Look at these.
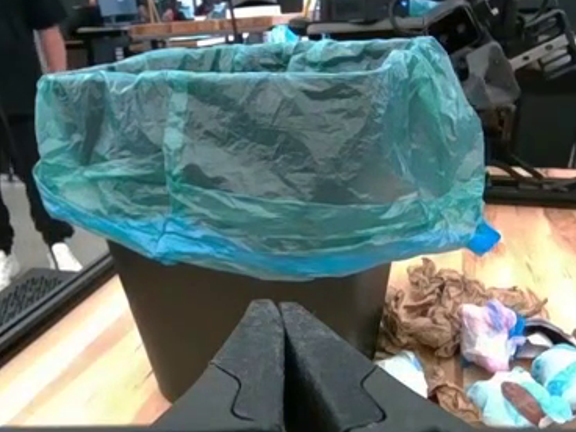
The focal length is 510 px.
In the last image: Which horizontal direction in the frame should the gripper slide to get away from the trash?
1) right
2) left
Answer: 2
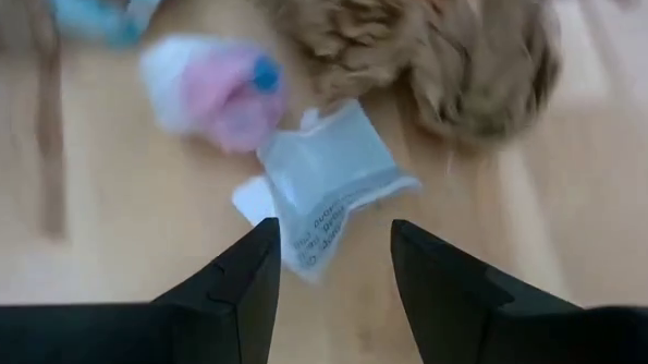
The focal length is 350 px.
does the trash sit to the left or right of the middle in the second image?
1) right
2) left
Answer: 2
